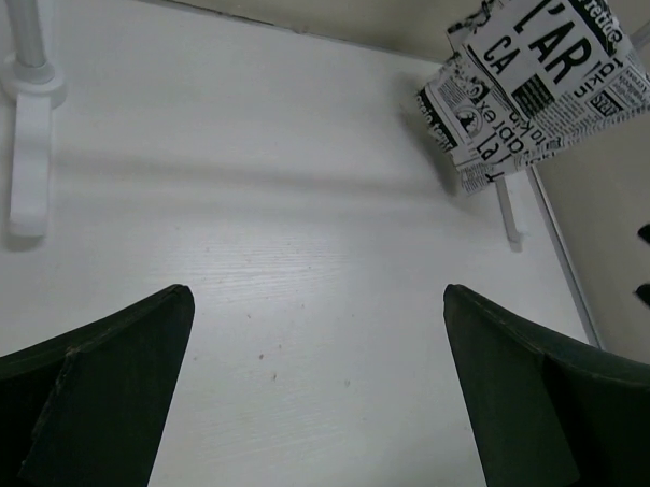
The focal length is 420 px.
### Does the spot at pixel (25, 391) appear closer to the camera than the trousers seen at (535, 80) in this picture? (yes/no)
yes

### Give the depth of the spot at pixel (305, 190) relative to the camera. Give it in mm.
567

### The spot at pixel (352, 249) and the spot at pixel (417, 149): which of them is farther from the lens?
spot at pixel (417, 149)

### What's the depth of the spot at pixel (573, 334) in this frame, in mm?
689

